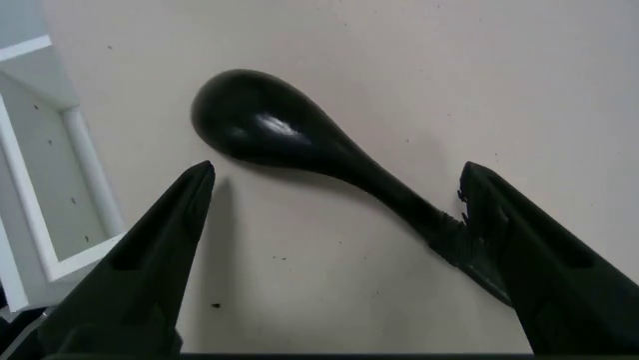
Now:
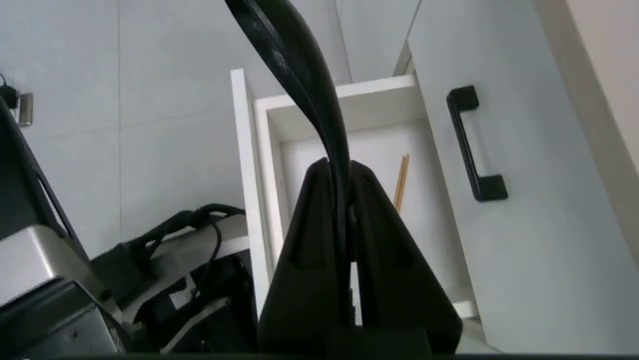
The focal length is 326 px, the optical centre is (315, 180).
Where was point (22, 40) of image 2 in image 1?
out of view
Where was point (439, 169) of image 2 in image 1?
hidden
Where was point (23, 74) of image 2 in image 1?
out of view
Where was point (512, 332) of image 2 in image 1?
hidden
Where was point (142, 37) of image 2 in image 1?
out of view
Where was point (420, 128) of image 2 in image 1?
hidden
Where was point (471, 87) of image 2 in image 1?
out of view
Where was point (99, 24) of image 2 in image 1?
out of view
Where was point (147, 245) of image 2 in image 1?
out of view
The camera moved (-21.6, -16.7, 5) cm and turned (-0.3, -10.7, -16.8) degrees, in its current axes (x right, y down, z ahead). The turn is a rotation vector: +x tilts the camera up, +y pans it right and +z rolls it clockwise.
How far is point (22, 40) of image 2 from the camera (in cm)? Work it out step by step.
In image 1: out of view, so can't triangulate
Estimated depth ≈ 113.1 cm
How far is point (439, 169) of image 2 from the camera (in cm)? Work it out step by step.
In image 1: hidden, so can't triangulate
Estimated depth ≈ 55.3 cm
